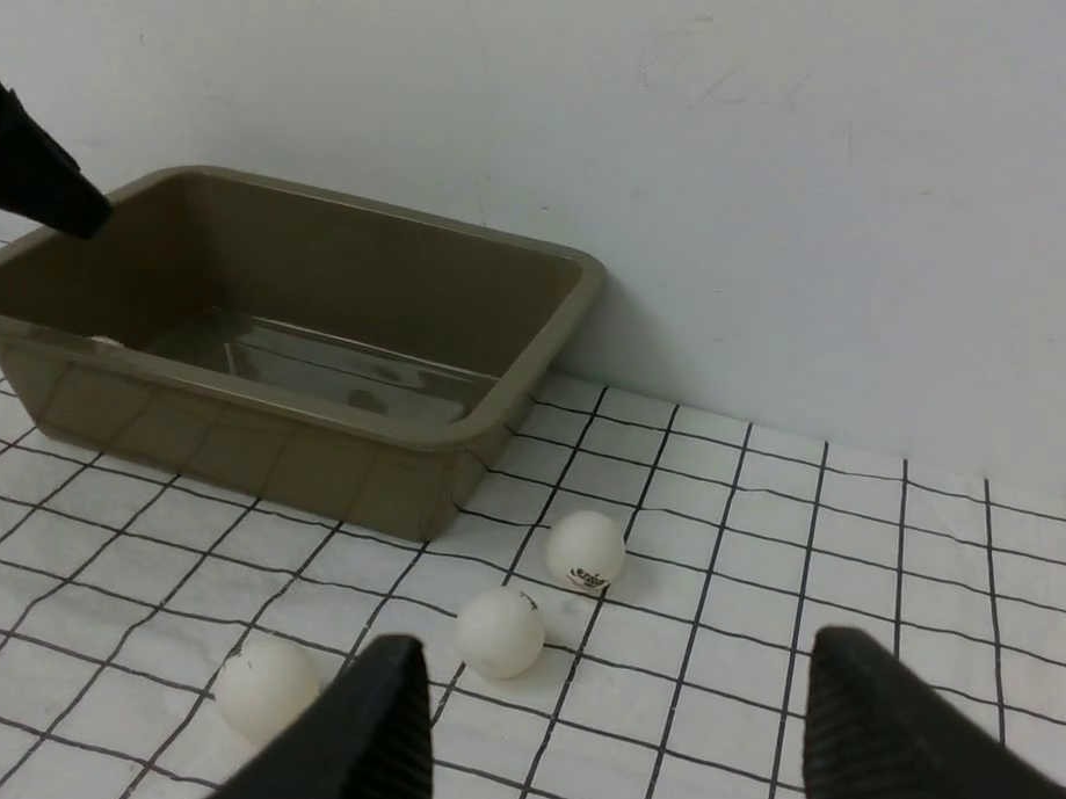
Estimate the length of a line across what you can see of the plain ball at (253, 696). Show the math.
True size ≈ 4.1 cm
Edge pixels: (227, 723), (301, 649)
Size in pixels = √((301 - 227)² + (723 - 649)²) = 105 px
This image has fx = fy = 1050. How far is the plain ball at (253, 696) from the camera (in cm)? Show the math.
Distance = focal length · true size / size in pixels = 1050 · 4.1 / 105 = 41.0 cm
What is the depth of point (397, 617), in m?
0.507
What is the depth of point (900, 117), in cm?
55.5
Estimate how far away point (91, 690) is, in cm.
45.6
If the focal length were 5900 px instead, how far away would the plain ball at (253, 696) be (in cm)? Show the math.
Distance = focal length · true size / size in pixels = 5900 · 4.1 / 105 = 230.4 cm
